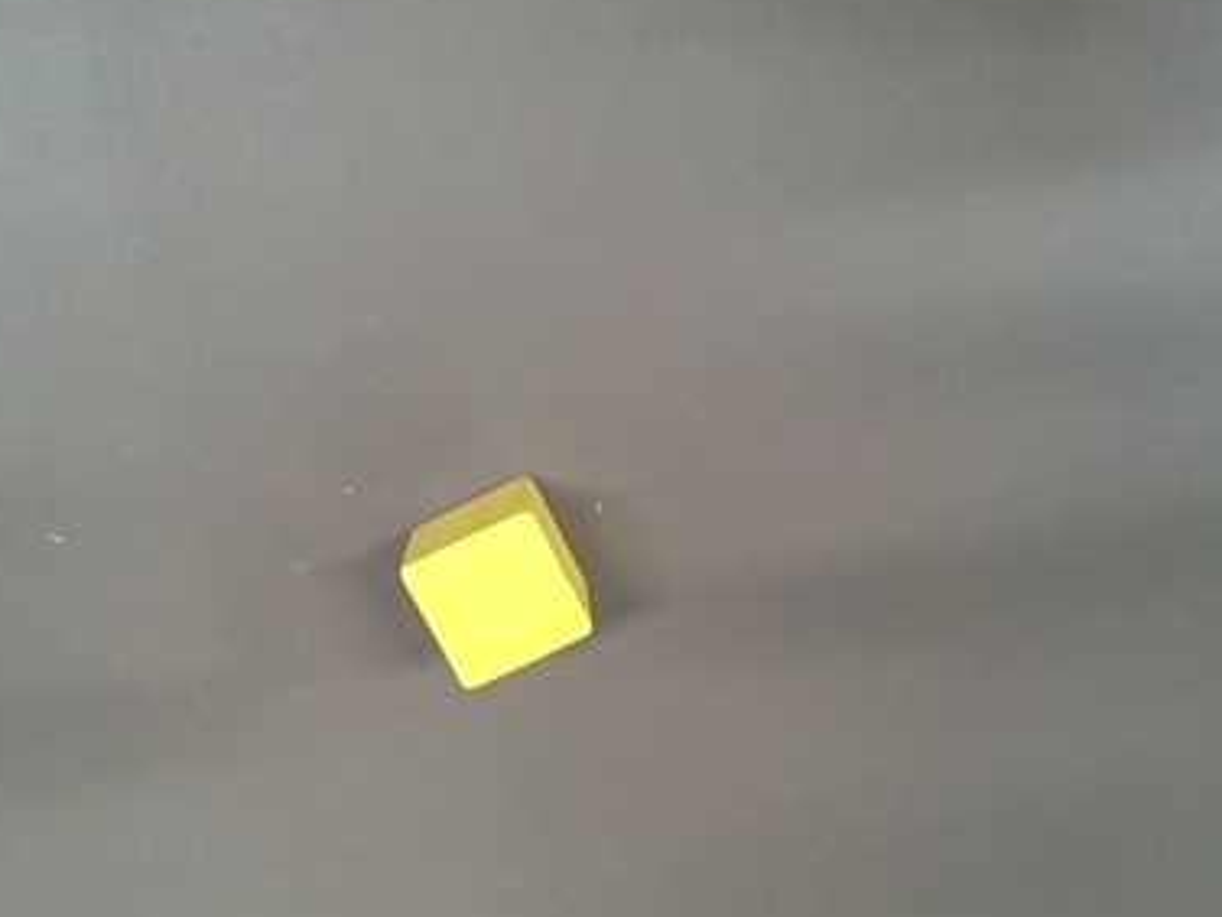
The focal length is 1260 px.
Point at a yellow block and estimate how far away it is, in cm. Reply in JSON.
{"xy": [498, 586], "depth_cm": 41.9}
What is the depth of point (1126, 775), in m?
0.492
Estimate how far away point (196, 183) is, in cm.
42.8
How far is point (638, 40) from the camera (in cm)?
41.5
